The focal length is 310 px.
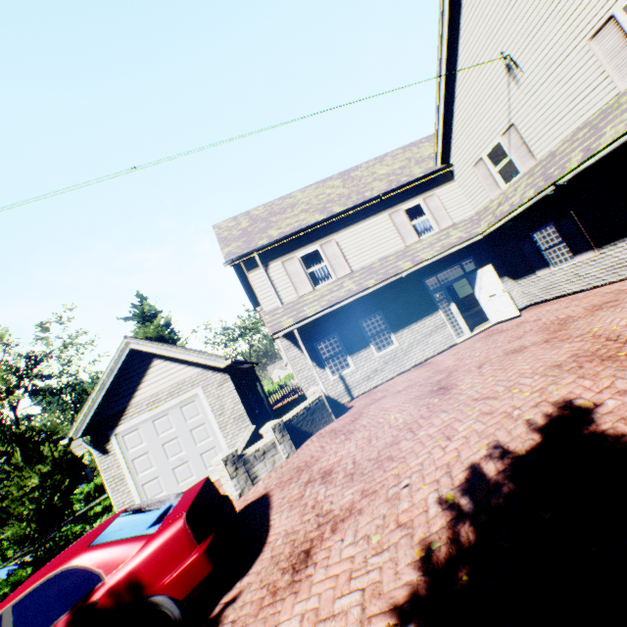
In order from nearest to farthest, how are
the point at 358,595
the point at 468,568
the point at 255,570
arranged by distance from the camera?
the point at 468,568
the point at 358,595
the point at 255,570

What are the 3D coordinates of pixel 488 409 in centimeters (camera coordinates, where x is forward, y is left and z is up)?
(484, -270, -148)

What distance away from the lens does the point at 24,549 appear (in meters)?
25.9

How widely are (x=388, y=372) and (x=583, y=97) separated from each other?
10.00 meters

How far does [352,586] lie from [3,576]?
18.2m

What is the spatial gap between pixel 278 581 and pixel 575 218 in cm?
1243

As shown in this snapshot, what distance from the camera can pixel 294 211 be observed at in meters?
15.3

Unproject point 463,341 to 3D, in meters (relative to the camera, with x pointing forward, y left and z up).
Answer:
(12.87, -6.17, -1.15)

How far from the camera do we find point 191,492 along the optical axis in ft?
15.3

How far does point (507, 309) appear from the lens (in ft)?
40.2

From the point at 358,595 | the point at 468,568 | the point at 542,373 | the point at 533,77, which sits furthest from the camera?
the point at 533,77

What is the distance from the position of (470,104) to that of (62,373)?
49.1 meters

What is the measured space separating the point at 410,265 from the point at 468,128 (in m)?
5.84

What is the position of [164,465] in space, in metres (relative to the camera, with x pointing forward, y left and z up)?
(11.20, 5.34, -5.44)

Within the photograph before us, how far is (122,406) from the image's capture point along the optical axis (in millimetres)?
11375

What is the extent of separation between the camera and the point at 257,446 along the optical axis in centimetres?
733

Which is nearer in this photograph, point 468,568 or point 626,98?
point 468,568

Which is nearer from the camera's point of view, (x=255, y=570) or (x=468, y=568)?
(x=468, y=568)

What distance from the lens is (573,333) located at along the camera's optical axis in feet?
21.7

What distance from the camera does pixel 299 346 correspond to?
40.1ft

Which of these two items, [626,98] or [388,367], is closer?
[626,98]

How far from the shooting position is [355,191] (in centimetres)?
1480

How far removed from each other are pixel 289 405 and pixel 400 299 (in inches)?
467
